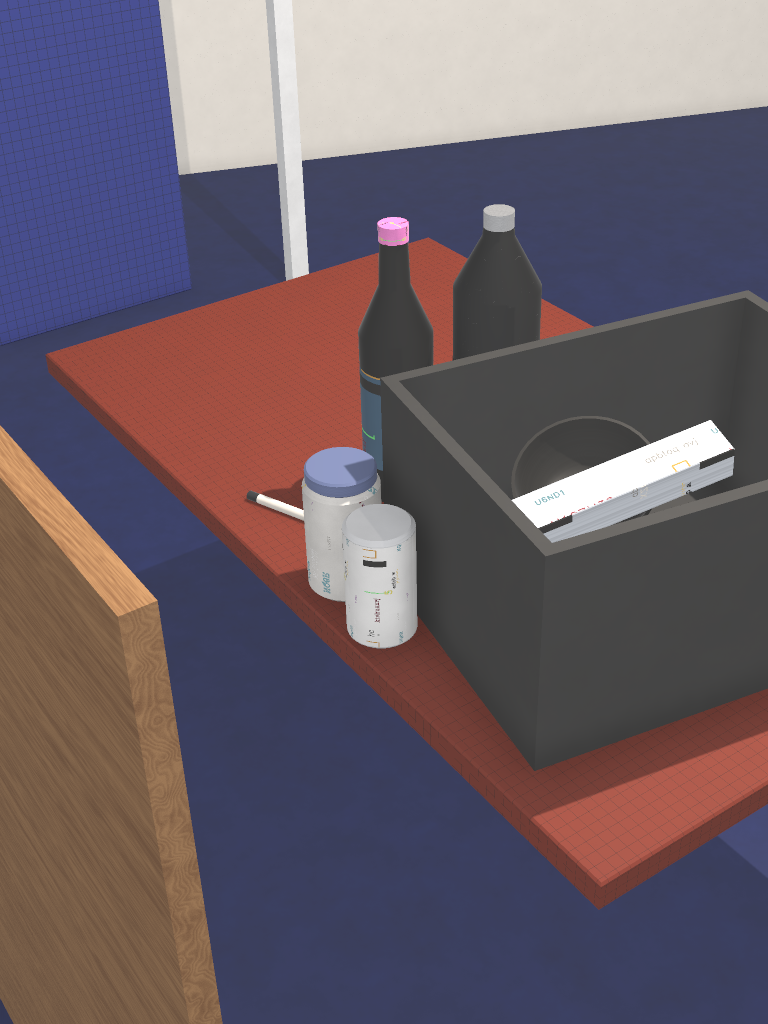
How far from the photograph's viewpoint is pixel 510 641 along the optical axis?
1093mm

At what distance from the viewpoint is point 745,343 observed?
4.434 ft

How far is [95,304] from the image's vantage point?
3.183m

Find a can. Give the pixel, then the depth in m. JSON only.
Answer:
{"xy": [380, 575], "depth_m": 1.195}

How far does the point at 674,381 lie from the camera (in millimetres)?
1352

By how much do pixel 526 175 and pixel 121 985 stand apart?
3281 millimetres

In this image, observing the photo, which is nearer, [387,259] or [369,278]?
[387,259]

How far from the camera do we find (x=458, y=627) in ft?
3.918

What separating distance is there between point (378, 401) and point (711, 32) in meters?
3.244

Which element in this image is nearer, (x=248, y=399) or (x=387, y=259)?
(x=387, y=259)

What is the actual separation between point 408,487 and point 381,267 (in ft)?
0.781

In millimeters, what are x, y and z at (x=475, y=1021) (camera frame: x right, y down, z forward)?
(109, 609, 1619)

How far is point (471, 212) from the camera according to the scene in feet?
12.052

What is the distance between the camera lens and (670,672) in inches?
44.17

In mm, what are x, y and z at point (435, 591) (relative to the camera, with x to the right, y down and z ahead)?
(47, 72, 1225)

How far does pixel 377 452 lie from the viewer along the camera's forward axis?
1.413 metres

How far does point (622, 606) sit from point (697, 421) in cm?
40.3

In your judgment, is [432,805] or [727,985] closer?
[727,985]
